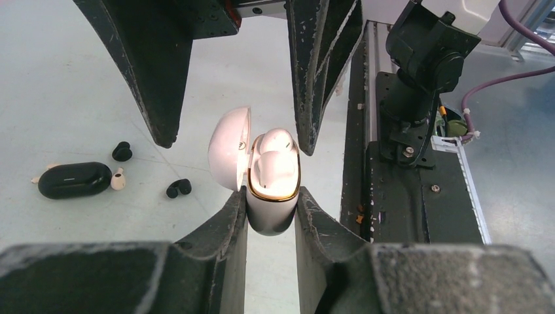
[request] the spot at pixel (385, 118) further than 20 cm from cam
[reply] yes
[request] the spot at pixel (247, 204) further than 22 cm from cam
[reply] no
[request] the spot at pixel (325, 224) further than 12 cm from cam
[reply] no
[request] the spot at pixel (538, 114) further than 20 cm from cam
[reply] yes
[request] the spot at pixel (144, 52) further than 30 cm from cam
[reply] no
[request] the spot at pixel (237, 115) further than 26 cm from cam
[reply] no
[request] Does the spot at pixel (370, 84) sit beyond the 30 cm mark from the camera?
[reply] yes
